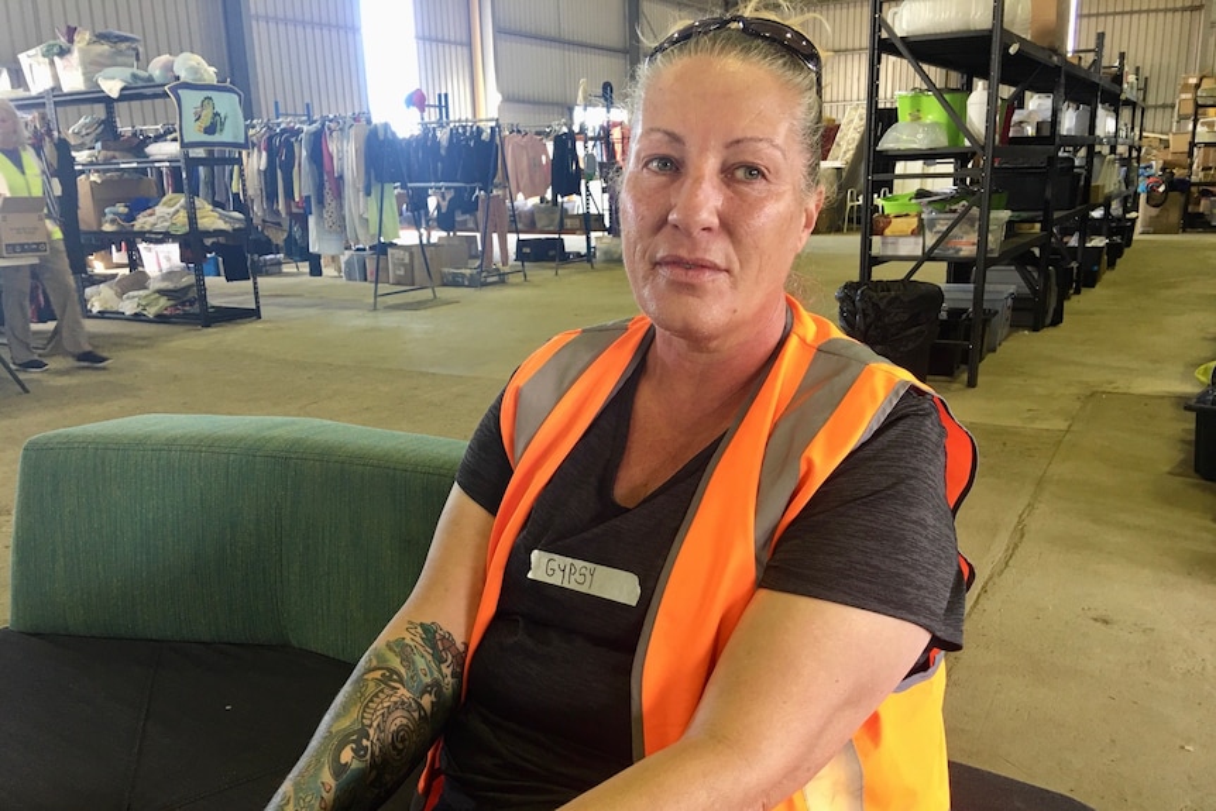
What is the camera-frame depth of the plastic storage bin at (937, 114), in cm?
469.9
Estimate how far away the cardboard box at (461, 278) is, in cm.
932.0
